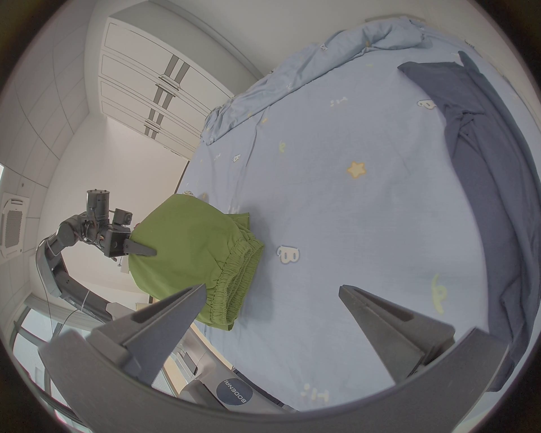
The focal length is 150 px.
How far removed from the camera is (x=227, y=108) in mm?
836

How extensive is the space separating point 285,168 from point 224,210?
237 mm

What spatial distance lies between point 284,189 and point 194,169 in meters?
0.889

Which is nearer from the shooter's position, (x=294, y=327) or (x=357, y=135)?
(x=294, y=327)

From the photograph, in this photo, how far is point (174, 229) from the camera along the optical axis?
25.8 centimetres

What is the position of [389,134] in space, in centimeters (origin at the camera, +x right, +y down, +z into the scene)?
(22.4, -15.3, 20.1)

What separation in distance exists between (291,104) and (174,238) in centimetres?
55.4

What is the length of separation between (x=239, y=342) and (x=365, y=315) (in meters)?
0.319

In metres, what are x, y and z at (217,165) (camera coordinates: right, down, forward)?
(-0.252, -0.242, 0.656)

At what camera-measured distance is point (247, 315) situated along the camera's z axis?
10.57 inches

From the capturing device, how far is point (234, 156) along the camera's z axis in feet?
1.853

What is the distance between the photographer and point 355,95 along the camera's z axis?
0.907ft

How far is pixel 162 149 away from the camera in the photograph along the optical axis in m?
2.587

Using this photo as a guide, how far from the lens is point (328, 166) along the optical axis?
0.271m

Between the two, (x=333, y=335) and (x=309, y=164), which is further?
(x=309, y=164)

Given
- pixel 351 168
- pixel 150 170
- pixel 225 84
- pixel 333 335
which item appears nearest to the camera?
pixel 333 335

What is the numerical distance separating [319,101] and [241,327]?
63.1 centimetres

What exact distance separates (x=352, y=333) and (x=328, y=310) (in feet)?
0.158

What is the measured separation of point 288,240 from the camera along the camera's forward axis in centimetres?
27.4

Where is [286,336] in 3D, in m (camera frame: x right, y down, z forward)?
(0.029, 0.204, 0.204)

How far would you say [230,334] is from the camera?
0.910 ft

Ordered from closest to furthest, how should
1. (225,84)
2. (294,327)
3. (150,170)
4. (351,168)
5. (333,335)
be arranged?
(333,335), (294,327), (351,168), (225,84), (150,170)

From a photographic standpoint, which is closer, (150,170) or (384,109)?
(384,109)
